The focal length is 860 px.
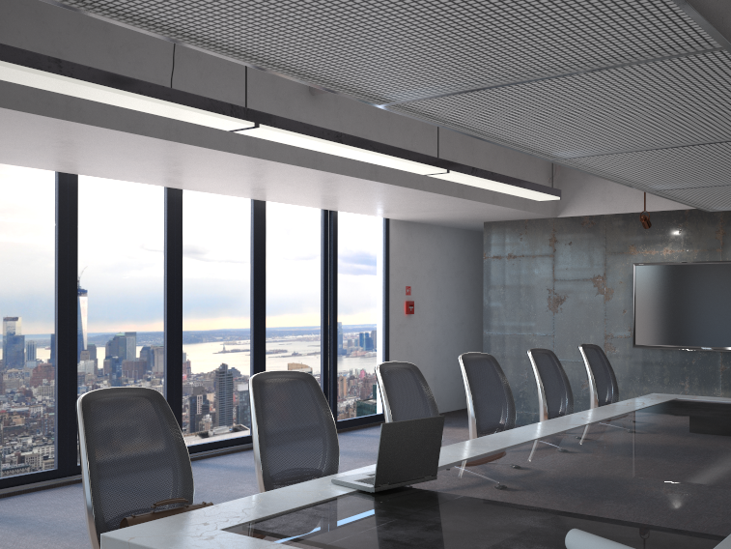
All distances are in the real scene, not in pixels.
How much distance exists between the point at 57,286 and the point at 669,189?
4.83 m

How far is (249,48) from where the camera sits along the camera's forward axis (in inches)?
109

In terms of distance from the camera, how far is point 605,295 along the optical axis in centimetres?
996

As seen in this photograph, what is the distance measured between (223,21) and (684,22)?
134 cm

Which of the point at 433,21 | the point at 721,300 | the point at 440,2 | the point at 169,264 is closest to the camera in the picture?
the point at 440,2

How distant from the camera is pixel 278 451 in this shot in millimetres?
3957

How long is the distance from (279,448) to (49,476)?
3787 mm

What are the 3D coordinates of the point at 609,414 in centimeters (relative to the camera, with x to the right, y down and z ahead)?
(165, 95, 578)

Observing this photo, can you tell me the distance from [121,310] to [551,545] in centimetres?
568

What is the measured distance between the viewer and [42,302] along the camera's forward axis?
6956 mm

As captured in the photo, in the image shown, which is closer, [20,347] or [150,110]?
[150,110]

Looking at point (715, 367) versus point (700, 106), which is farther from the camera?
point (715, 367)

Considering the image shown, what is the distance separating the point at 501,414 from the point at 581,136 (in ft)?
7.20

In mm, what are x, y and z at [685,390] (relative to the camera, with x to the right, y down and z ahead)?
(3517, 1282, 9391)

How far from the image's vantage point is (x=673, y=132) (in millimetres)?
4123

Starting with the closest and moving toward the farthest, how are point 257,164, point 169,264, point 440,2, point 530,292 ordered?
point 440,2, point 257,164, point 169,264, point 530,292

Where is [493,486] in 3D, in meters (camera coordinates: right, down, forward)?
(0.53, 0.87, 3.48)

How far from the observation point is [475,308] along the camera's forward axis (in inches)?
492

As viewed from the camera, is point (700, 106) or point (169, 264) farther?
point (169, 264)

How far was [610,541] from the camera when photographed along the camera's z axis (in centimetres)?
242

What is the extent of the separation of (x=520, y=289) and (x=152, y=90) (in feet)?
23.7

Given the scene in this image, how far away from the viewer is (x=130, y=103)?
413 cm

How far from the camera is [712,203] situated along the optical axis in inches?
275
